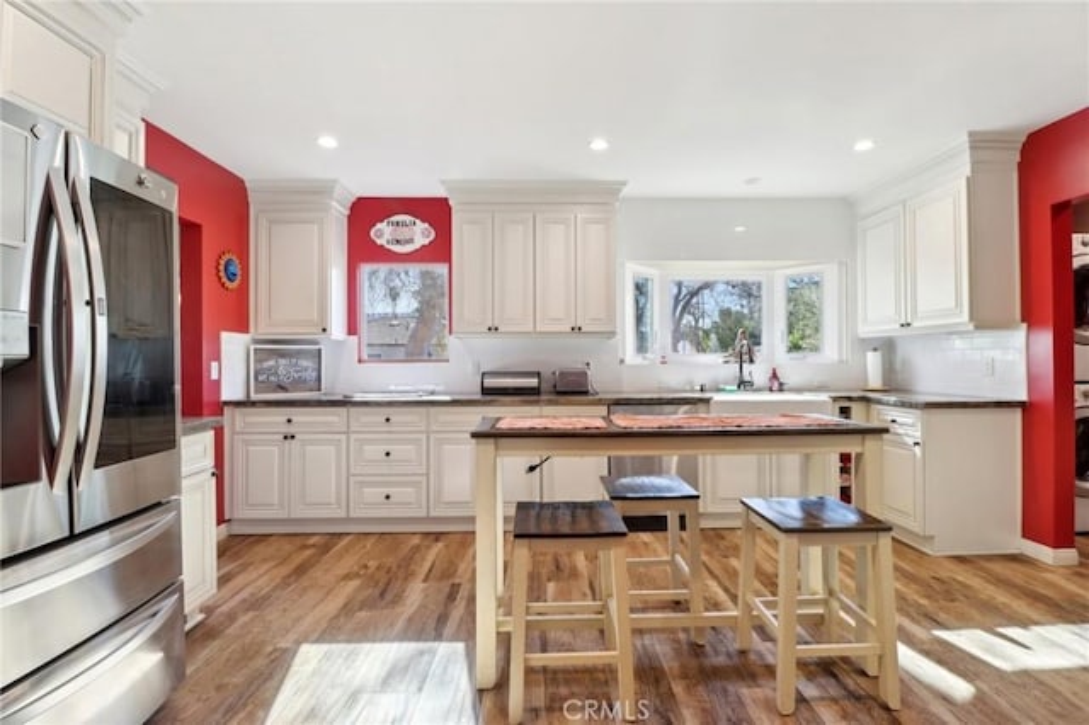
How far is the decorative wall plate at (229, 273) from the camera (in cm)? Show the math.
Endpoints: (229, 251), (229, 290)
Actual size ≈ 25.1 cm
Size in pixels = 290 - 251 = 39 px
Focal length ≈ 540 px
Depth = focal length * actual size / size in pixels = 540 * 25.1 / 39 = 347.5 cm
